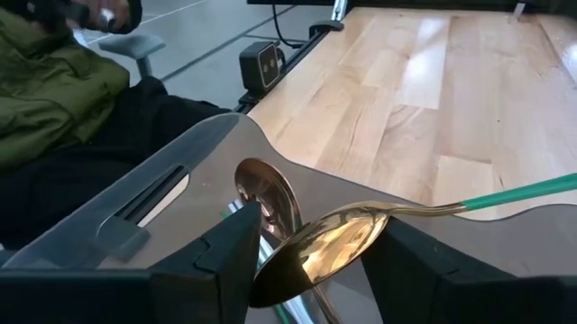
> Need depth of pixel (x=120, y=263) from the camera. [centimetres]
approximately 17.6 cm
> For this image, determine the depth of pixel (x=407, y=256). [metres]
approximately 0.069 m
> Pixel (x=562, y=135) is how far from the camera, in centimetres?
approximately 25.2 cm
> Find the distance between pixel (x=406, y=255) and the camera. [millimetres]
approximately 69 mm
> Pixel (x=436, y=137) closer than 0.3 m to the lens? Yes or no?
yes
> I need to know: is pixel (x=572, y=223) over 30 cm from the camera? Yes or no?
no
